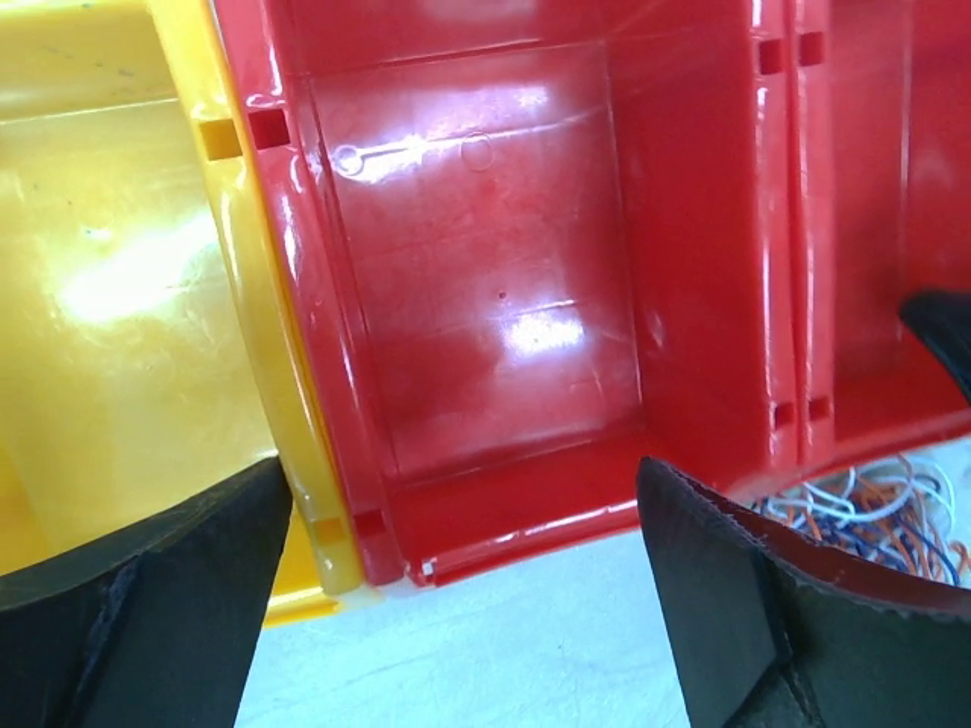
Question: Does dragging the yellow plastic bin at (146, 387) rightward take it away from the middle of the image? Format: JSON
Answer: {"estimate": "no"}

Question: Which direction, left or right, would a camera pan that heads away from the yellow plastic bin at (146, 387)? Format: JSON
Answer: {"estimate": "right"}

